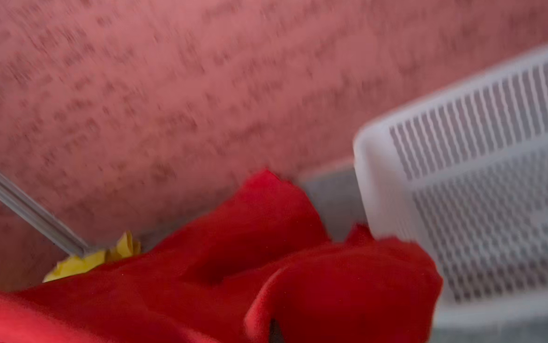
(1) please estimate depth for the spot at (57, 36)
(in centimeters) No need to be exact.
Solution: 50 cm
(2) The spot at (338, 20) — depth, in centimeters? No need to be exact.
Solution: 45 cm
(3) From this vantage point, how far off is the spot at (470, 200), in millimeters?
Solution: 415 mm
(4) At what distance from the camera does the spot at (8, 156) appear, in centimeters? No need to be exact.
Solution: 71 cm
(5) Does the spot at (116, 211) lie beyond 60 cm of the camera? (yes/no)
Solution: yes
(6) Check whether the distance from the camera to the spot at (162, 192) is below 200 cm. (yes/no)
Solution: yes
